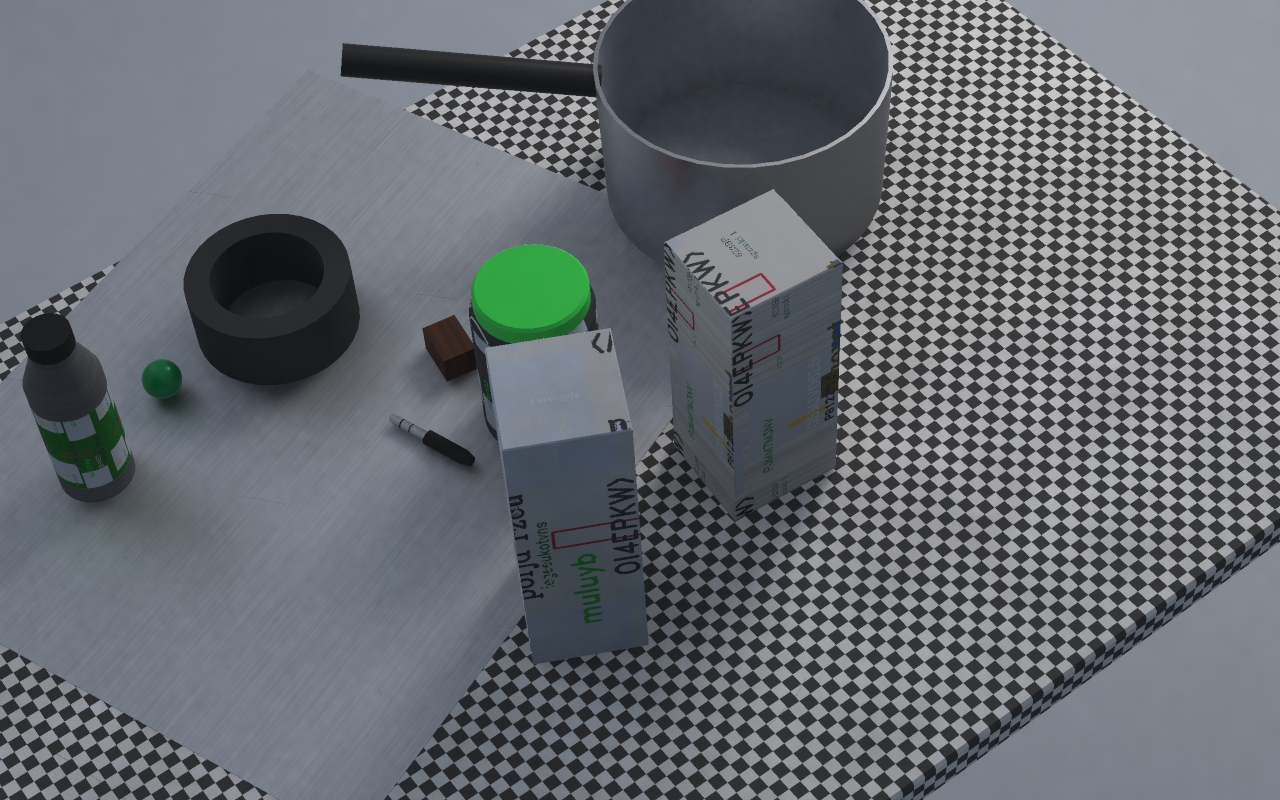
distance from camera to the plug seen at (435, 441)?
Answer:
1.51m.
distance from camera to point (815, 80)?
Answer:
1.69m.
i need the depth for the ball seen at (161, 378)
Answer:
1.54m.
How far back from the lens is the pot seen at (711, 108)?
Answer:
1.70m.
how far between the box seen at (570, 493) and the plug seen at (435, 441)
Answer:
0.24m.
Is the gap between the camera and point (459, 421) smaller than 2.2m? Answer yes or no.
Answer:
Yes.
